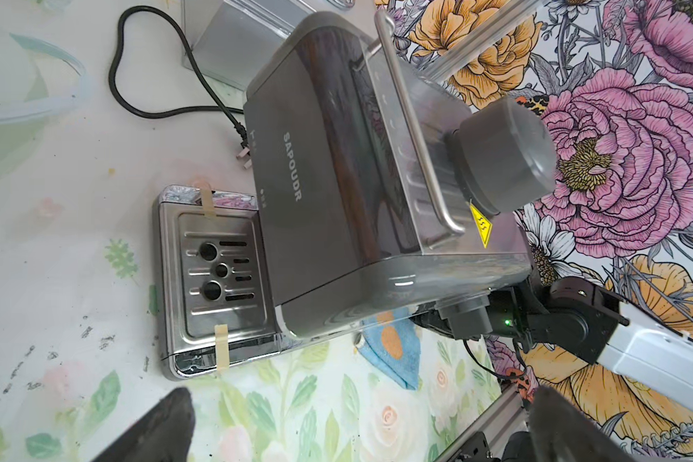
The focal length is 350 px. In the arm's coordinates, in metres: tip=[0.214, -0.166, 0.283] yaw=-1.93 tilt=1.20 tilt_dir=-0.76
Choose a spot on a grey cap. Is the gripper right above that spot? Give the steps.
Grey cap: at (503, 154)
Spot straight below the gripper: (102, 430)
Error right in the image ≈ 0.103 m
Error up in the image ≈ 0.137 m
Image right, in the arm's axes = (cos(yaw), sin(yaw)) = (cos(-1.93), sin(-1.93)) = (-0.352, -0.936)
Image up, in the arm's axes = (-sin(yaw), cos(yaw)) = (0.936, -0.352)
Move = error right × image right + error up × image up = 0.103 × (-0.352, -0.936) + 0.137 × (0.936, -0.352) = (0.092, -0.145) m
New position = tip + move = (0.214, -0.166) + (0.092, -0.145) = (0.306, -0.311) m
Length of the move = √(0.092² + (-0.145)²) = 0.172 m
Lined up (within 0.02 m)? 0.172 ≥ 0.02, so no
